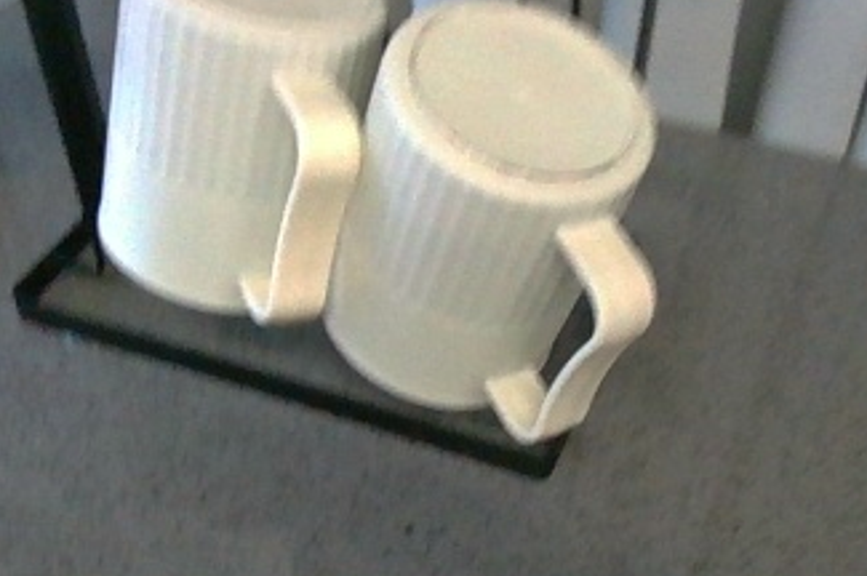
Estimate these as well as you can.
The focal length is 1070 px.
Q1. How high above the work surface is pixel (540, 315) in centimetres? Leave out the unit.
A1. 9.8

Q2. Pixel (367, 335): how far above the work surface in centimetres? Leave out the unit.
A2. 7.6

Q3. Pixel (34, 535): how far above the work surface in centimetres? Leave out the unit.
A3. 0.0

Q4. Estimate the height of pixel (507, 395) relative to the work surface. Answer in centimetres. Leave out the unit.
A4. 6.1

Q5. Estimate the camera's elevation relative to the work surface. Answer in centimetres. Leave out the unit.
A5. 29.8

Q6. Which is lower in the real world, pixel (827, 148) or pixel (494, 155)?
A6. pixel (827, 148)

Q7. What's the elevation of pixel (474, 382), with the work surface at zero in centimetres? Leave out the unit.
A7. 6.3

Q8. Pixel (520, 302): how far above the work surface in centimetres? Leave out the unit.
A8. 10.3

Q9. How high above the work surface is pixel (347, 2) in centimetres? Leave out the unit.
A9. 15.0

